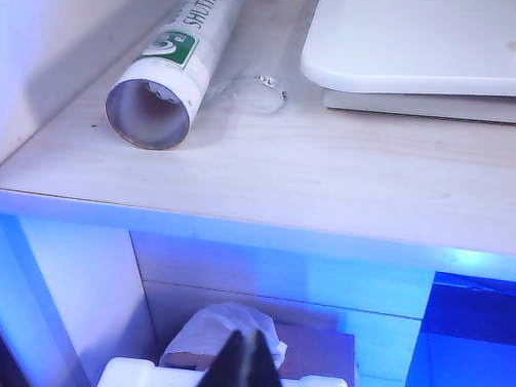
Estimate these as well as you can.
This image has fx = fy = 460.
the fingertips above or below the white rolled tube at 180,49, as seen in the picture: below
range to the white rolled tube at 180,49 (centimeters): 41.3
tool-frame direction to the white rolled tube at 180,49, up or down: down
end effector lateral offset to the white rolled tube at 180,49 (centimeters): 9.7 to the left
